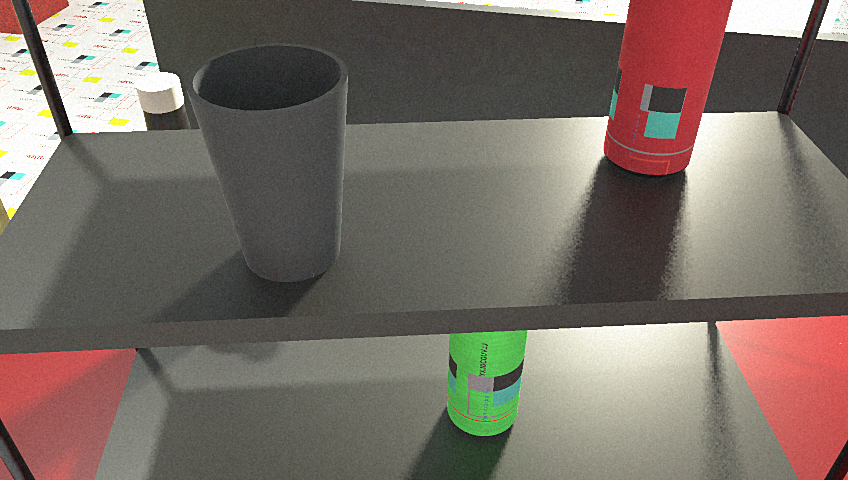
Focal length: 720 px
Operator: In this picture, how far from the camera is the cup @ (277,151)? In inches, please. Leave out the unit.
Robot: 12.1
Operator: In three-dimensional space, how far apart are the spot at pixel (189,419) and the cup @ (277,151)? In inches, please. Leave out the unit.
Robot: 12.4
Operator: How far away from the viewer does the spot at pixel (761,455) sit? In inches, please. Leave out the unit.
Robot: 20.5
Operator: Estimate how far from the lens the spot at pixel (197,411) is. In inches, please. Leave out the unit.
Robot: 21.6
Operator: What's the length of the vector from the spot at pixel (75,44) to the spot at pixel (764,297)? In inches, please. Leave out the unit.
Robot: 117.4
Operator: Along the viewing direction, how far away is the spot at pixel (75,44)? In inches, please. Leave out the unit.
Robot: 110.2
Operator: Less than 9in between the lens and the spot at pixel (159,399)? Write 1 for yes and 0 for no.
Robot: 0
